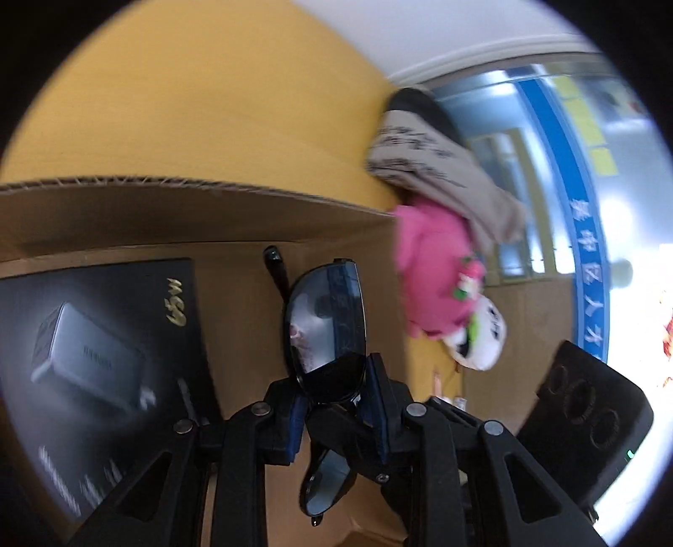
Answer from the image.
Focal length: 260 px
Q1. How far away does the pink plush toy sit from the point where this was shot? Round it. Reply in plain English.
A1. The photo places the pink plush toy at a depth of 30 centimetres.

Q2. Of the surface at (246,189) and the white panda plush, which is a longer way from the camera? Reply in plain English.
A2. Of the surface at (246,189) and the white panda plush, the one sitting further away is the white panda plush.

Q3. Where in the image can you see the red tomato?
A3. No red tomato in view, so I can't say.

